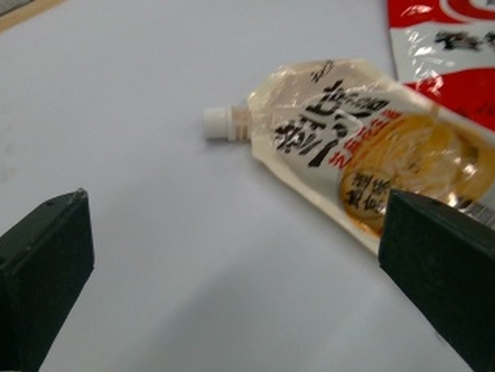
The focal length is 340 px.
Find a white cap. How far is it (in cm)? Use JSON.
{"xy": [228, 120], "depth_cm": 18.9}
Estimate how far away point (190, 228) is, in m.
0.170
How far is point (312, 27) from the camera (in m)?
0.254
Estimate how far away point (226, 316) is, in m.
0.143
